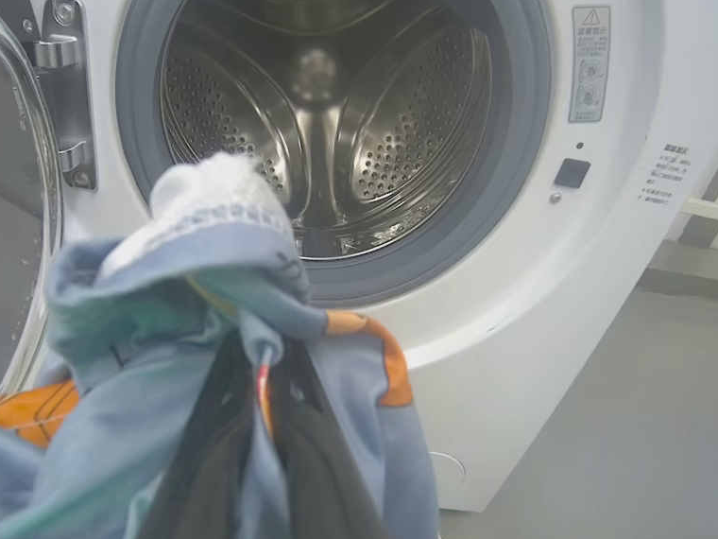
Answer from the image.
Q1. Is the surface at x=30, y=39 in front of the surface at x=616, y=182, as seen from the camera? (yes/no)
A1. yes

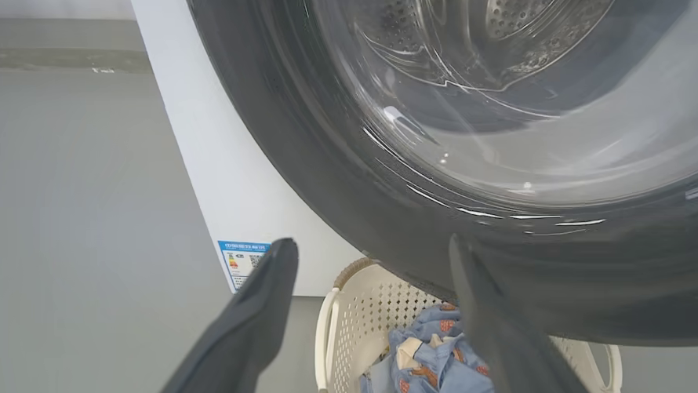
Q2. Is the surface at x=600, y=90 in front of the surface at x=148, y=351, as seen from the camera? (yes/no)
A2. yes

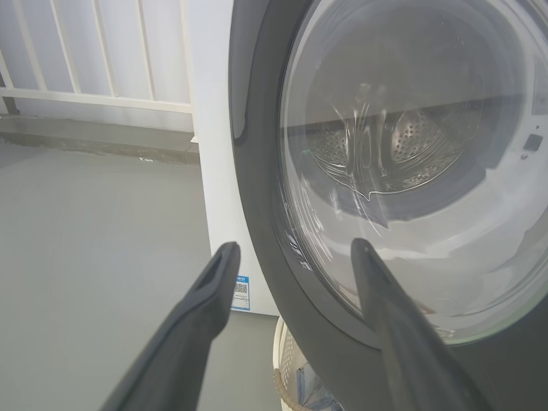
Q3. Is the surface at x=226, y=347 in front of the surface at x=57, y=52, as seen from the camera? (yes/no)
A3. yes

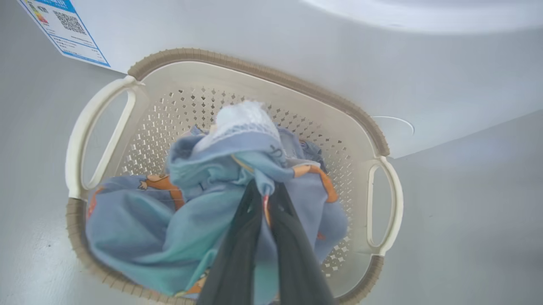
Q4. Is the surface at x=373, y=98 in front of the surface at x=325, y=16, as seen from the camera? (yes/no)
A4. no

